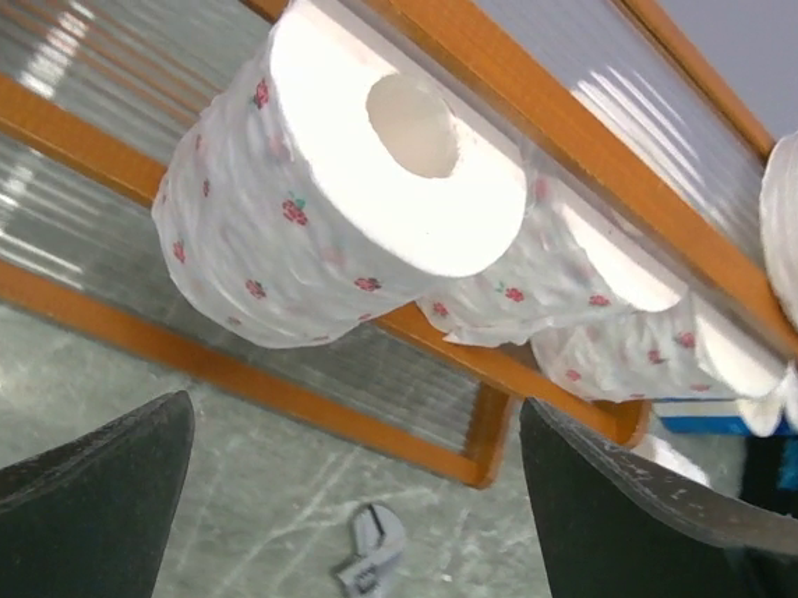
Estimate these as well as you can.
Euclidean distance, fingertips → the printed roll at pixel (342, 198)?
6.7 cm
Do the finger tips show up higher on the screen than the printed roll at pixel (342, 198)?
no
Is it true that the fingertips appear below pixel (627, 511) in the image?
no
